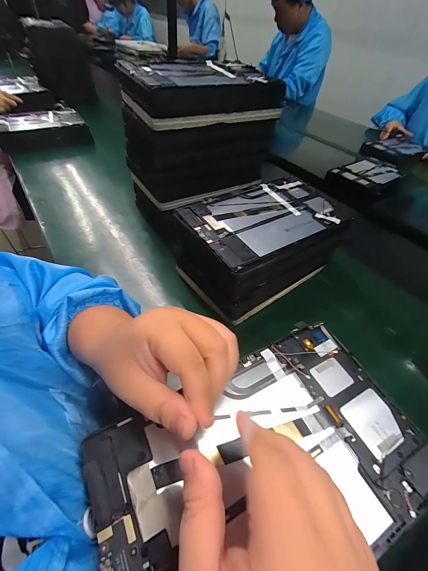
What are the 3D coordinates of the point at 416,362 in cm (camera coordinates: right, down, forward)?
(28.3, 10.7, 35.8)

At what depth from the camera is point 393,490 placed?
0.593 feet

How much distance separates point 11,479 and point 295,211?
0.421 meters

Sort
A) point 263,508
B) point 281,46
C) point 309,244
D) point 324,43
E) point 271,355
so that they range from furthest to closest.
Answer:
point 281,46
point 324,43
point 309,244
point 271,355
point 263,508

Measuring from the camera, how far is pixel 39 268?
284mm

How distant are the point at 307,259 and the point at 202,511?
34.5cm

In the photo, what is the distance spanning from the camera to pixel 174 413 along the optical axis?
0.148 meters

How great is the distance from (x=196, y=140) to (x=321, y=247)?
0.269m

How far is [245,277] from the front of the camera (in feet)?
1.029

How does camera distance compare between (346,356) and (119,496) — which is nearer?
(119,496)

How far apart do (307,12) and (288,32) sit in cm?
17.7

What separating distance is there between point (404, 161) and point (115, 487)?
4.225 feet

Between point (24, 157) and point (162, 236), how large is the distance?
1.935ft

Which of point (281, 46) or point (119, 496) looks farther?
point (281, 46)

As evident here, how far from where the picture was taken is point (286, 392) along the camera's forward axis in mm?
225

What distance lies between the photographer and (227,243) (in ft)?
1.086

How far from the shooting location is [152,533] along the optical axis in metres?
0.158

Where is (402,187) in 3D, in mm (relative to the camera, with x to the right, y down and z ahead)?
(607, -316, 828)

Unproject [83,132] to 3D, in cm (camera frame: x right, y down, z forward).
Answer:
(-41.0, -48.1, 80.6)

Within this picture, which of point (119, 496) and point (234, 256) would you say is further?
point (234, 256)

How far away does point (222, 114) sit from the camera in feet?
1.371

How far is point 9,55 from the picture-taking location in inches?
74.58

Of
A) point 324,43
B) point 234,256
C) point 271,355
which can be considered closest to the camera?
point 271,355
